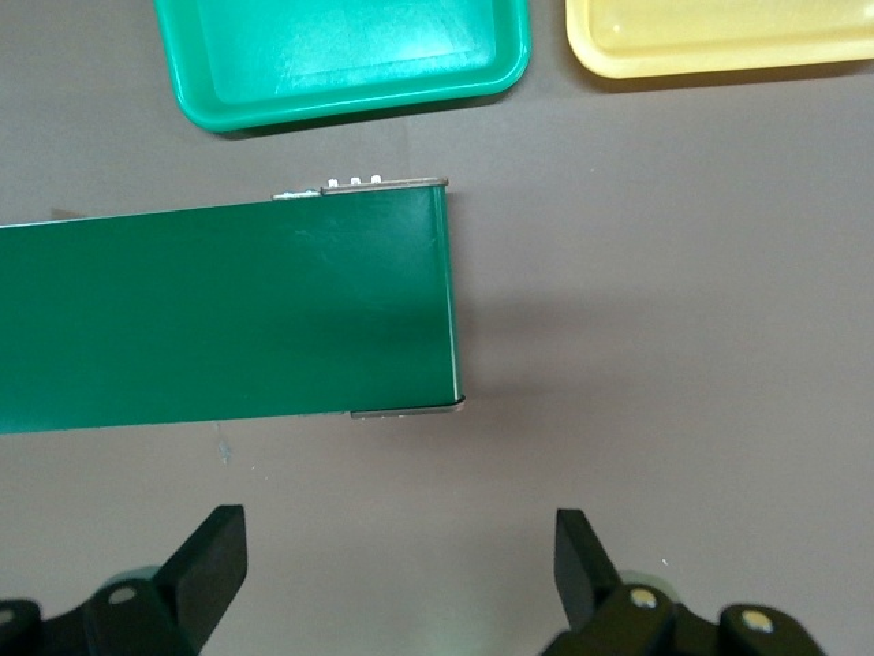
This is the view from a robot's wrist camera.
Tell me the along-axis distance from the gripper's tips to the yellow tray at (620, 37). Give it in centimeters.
23.9
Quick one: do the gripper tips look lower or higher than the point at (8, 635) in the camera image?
higher
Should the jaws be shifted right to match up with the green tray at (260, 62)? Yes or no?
no
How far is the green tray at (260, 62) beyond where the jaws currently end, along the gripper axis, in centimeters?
25.3
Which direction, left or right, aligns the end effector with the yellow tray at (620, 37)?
right
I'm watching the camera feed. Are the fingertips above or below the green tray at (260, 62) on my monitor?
below
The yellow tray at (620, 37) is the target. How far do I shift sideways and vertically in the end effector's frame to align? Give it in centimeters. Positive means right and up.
(14.2, 24.3)
